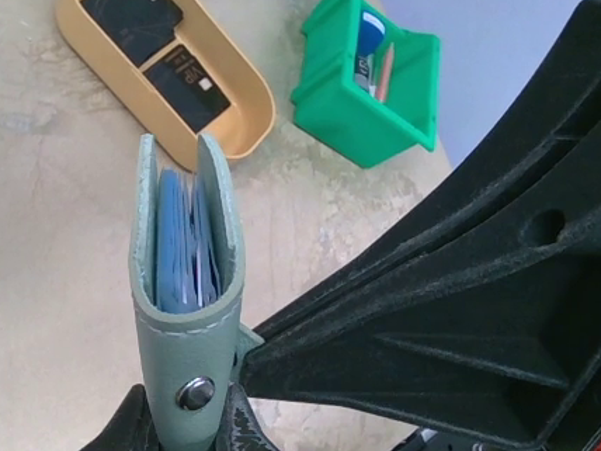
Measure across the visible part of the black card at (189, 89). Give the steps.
True span ≈ 6.4 cm
Edges: (163, 58), (213, 119)
Span in the image = √((213 - 163)² + (119 - 58)²) = 79 px
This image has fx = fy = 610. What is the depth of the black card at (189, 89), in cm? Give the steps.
Distance = focal length · true span / span in the image = 610 · 6.4 / 79 = 49.4 cm
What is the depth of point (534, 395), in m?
0.15
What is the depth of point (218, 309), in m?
0.09
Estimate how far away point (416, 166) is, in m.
0.67
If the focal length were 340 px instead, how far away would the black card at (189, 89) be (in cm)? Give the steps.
Distance = focal length · true span / span in the image = 340 · 6.4 / 79 = 27.5 cm
